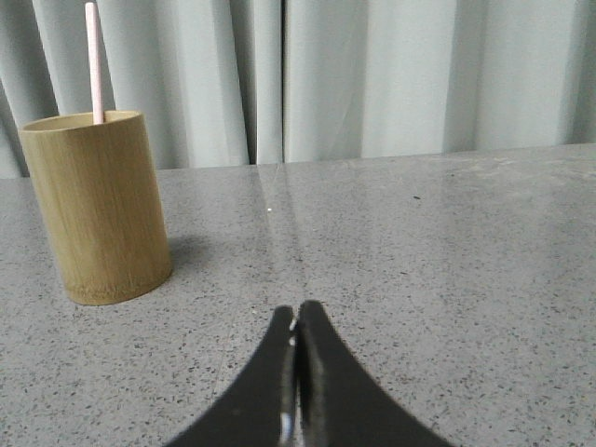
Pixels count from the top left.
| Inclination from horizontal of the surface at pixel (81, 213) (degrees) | 89 degrees |
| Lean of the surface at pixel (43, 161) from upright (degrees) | 1 degree |
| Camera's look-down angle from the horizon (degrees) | 22 degrees |
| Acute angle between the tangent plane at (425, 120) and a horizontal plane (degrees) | 89 degrees |
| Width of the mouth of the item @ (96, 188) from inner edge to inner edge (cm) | 8 centimetres |
